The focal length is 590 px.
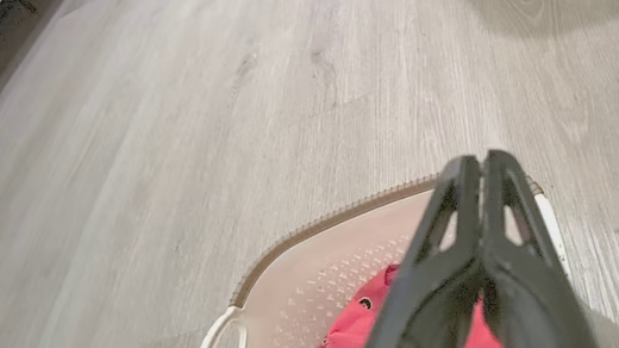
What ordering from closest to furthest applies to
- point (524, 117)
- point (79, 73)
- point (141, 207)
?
1. point (524, 117)
2. point (141, 207)
3. point (79, 73)

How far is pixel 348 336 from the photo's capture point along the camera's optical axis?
0.543 m

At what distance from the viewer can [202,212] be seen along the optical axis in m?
0.953

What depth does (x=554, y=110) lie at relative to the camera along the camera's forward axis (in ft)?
2.153

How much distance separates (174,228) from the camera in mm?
975

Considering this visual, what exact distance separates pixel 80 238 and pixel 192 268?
0.305 meters

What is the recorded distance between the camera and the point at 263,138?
977 mm

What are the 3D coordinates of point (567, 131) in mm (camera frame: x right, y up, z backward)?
(287, 43, -628)

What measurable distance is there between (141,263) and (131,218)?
11.6cm

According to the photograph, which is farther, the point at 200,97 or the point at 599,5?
the point at 200,97

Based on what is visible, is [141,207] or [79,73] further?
[79,73]

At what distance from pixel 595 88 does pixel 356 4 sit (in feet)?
1.790

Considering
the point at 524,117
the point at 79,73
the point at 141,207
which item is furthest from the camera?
the point at 79,73

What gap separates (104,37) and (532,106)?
130.0cm

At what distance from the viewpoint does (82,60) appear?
1658mm

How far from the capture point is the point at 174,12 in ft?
5.027

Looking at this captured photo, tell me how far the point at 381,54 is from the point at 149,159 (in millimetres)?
464

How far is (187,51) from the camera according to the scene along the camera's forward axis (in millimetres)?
1342

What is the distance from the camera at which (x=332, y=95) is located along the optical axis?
939 millimetres

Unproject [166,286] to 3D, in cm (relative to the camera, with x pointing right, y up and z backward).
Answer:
(-18.2, -14.4, -90.2)

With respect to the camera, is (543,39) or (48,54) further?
(48,54)

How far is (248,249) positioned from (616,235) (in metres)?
0.481

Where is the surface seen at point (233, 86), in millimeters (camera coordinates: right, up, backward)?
(-134, 162, -1134)
